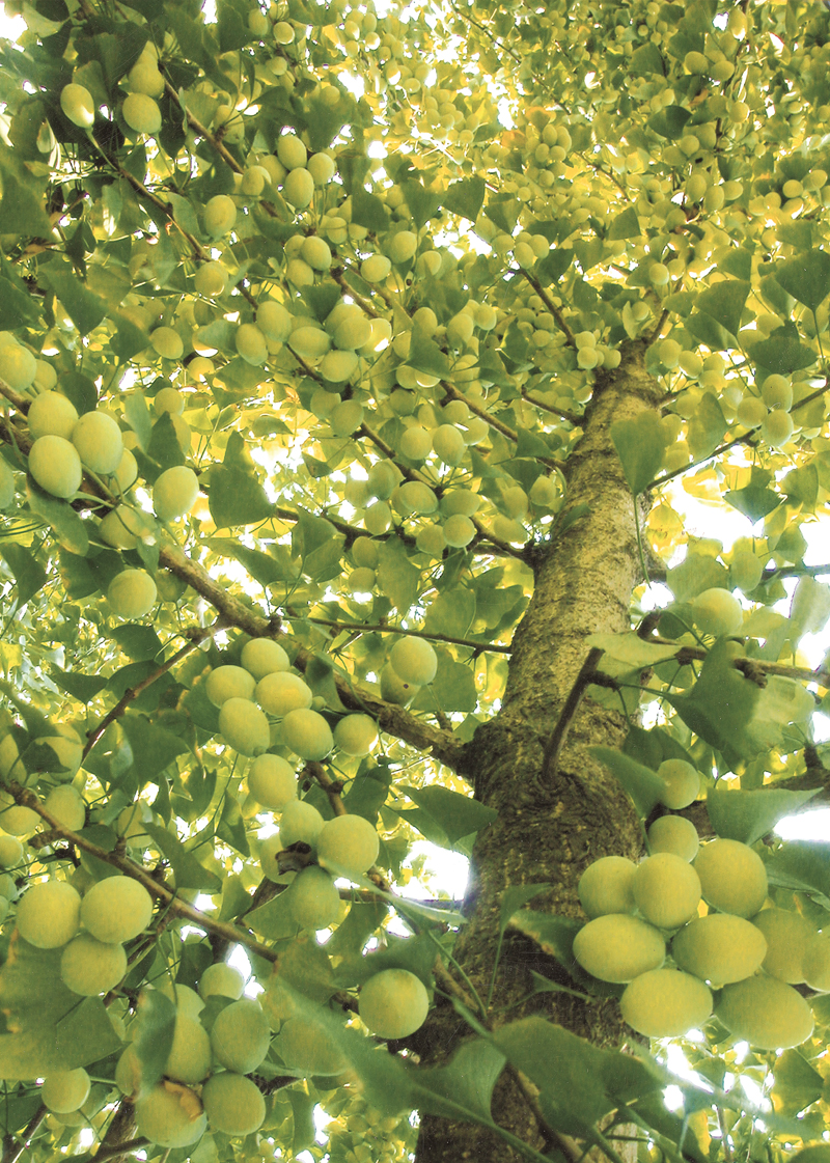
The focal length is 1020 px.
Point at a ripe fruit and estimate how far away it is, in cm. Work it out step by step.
Pixel: (720, 948)
Edge pixels: (672, 947), (765, 950)
Size in pixels = √((765 − 672)² + (950 − 947)²) = 93 px
Actual size ≈ 2.5 cm
Depth = focal length × actual size ÷ size in pixels = 1020 × 2.5 ÷ 93 = 27.4 cm
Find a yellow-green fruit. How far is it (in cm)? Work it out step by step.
Pixel: (765, 1013)
Edge pixels: (720, 999), (811, 1028)
Size in pixels = √((811 − 720)² + (1028 − 999)²) = 96 px
Actual size ≈ 2.6 cm
Depth = focal length × actual size ÷ size in pixels = 1020 × 2.6 ÷ 96 = 27.6 cm
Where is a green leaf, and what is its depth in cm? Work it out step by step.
Pixel: (752, 810)
Edge pixels: (711, 819), (818, 794)
Size in pixels = √((818 − 711)² + (819 − 794)²) = 110 px
Actual size ≈ 3.2 cm
Depth = focal length × actual size ÷ size in pixels = 1020 × 3.2 ÷ 110 = 29.7 cm
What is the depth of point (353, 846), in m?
0.316
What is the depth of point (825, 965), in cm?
27.2
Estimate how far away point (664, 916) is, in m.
0.277
